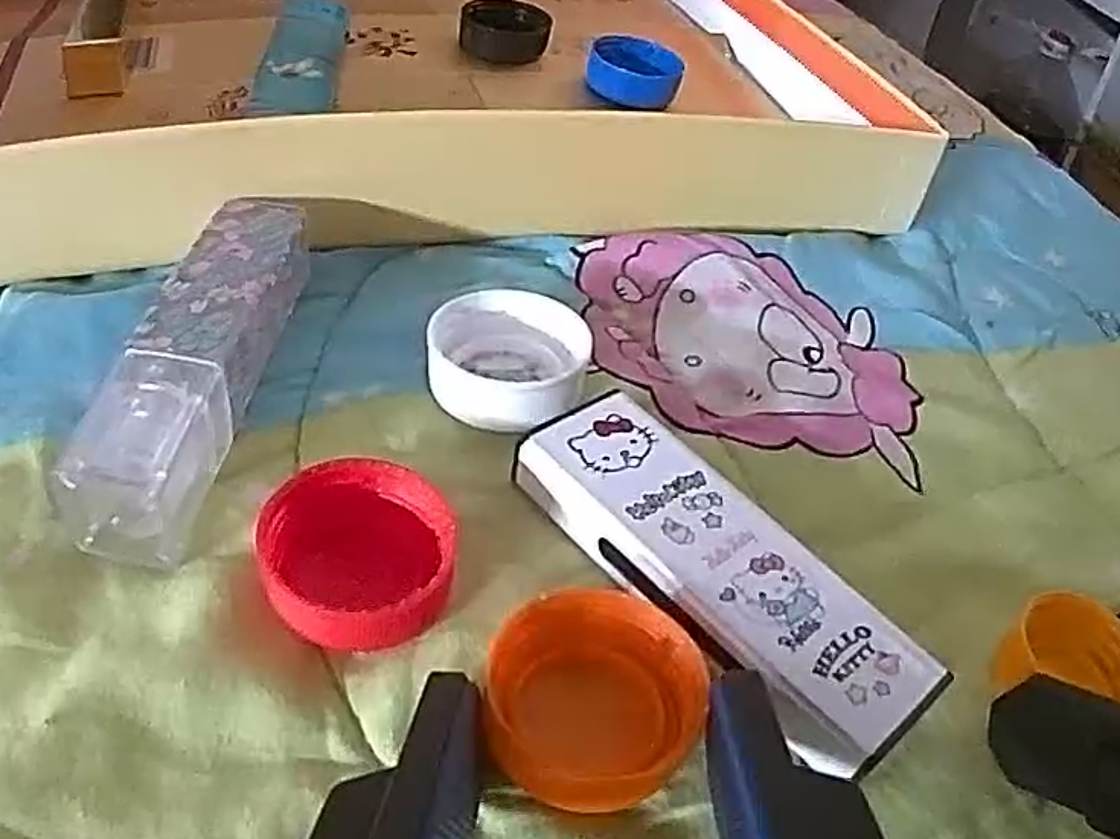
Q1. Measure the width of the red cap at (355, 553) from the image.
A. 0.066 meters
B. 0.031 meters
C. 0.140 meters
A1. B.

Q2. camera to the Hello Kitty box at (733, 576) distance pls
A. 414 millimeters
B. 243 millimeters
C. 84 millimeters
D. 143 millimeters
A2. D.

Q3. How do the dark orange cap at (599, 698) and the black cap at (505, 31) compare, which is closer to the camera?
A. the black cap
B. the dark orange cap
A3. B.

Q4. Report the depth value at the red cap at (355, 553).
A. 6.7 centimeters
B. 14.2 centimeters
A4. B.

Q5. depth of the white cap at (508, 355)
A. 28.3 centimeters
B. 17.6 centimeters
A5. B.

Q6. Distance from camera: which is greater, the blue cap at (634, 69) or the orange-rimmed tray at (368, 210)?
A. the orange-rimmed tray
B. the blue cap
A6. B.

